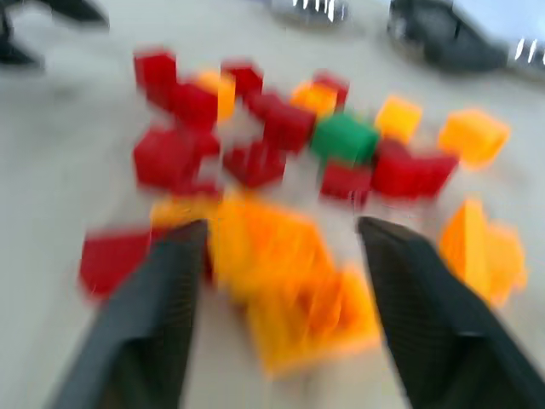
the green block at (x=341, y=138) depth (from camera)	0.237 m
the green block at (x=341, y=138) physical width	0.046 m
